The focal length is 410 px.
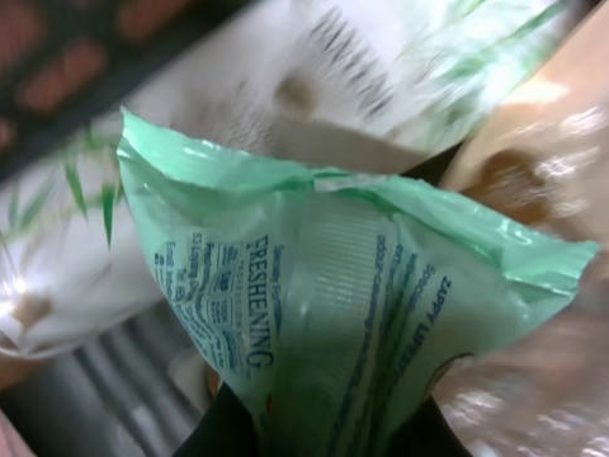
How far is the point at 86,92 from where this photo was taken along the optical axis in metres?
0.12

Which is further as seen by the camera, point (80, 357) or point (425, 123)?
point (80, 357)

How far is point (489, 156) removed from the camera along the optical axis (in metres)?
0.11

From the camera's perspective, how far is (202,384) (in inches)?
5.79

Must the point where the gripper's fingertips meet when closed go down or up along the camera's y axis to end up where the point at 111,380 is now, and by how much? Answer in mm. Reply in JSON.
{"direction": "down", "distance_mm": 21}

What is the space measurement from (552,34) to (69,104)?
139 mm

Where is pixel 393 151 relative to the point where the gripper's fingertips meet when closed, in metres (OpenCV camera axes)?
(0.022, -0.054, 0.011)

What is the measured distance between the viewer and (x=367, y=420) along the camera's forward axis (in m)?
0.07

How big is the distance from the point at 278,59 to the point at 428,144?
4.5 cm

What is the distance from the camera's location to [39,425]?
15.2 centimetres

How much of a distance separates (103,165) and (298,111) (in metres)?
0.05

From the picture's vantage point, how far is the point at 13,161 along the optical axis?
12.9cm

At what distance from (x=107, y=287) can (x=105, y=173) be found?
28mm

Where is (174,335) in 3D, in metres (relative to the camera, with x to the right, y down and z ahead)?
(-0.046, 0.038, 0.145)

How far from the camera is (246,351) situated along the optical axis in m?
0.07

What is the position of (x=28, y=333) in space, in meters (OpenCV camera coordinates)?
(-0.070, 0.027, 0.105)

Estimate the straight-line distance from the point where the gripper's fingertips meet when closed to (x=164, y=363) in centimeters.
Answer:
7.4

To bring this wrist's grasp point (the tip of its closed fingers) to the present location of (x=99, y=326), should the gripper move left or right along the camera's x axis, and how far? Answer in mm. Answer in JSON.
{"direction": "left", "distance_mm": 57}

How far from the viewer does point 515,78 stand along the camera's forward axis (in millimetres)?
107

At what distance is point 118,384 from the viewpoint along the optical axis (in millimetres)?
150

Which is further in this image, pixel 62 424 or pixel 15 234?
pixel 62 424

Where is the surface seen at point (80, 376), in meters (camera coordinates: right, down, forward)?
(-0.081, 0.053, 0.150)

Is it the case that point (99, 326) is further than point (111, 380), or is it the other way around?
point (111, 380)

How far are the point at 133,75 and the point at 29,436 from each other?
0.442ft
